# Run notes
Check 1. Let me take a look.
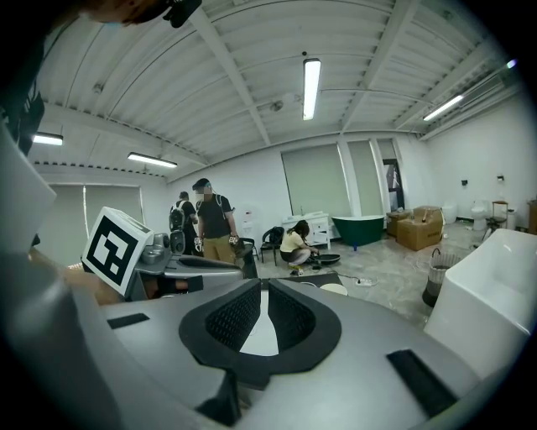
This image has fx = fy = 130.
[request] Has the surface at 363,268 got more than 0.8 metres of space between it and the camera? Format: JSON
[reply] {"result": true}
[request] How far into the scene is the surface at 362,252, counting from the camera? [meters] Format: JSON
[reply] {"result_m": 2.04}
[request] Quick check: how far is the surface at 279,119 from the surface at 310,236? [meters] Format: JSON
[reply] {"result_m": 2.57}
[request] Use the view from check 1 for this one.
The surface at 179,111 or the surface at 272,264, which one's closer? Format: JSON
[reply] {"result": "surface at 179,111"}
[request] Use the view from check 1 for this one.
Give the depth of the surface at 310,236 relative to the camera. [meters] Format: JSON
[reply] {"result_m": 2.66}
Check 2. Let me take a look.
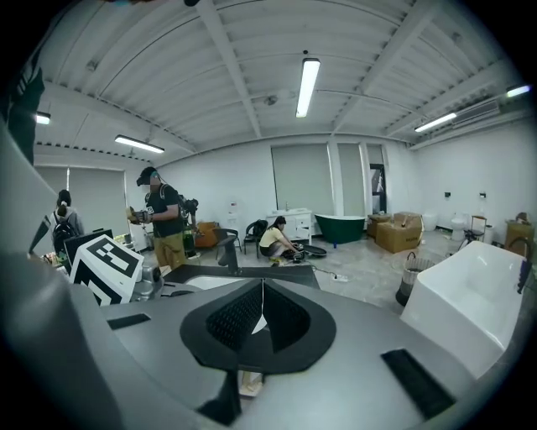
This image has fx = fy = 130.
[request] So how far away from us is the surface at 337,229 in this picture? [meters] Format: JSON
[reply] {"result_m": 2.49}
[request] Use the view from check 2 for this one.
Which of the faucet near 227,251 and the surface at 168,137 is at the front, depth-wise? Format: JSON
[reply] {"result": "faucet near 227,251"}
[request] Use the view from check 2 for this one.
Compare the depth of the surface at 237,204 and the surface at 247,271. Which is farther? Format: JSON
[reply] {"result": "surface at 237,204"}
